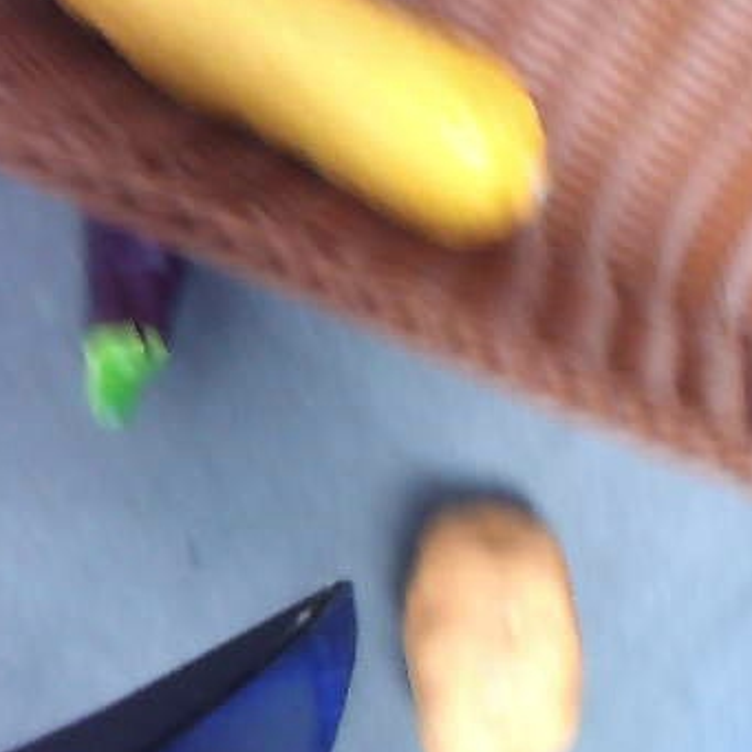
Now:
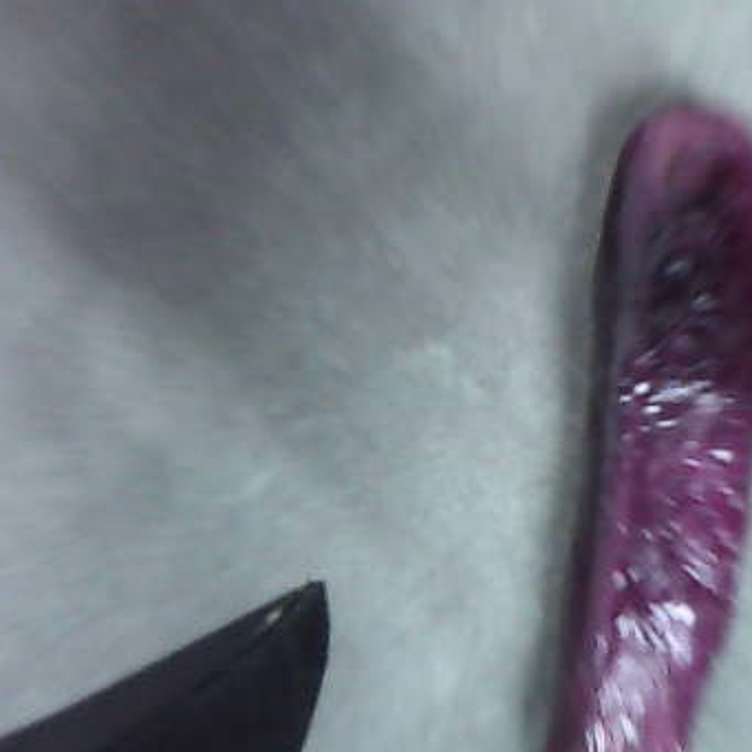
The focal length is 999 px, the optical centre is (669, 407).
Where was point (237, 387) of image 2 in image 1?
out of view
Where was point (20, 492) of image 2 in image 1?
out of view
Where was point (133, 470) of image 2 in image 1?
out of view
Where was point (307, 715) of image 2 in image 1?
on the gripper
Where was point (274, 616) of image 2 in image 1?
on the gripper
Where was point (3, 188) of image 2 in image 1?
out of view
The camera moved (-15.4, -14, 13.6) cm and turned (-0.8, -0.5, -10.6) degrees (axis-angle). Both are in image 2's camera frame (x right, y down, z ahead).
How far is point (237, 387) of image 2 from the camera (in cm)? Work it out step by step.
Match in image 1: out of view, so can't triangulate
Depth ≈ 22.7 cm
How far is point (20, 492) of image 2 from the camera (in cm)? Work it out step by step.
Match in image 1: out of view, so can't triangulate
Depth ≈ 22.2 cm
